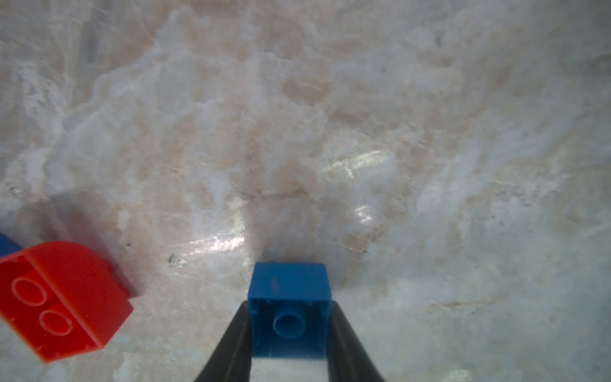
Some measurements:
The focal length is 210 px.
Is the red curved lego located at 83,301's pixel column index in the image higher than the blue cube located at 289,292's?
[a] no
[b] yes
[a] no

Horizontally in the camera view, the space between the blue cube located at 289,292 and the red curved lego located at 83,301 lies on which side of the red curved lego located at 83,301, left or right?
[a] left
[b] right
[b] right

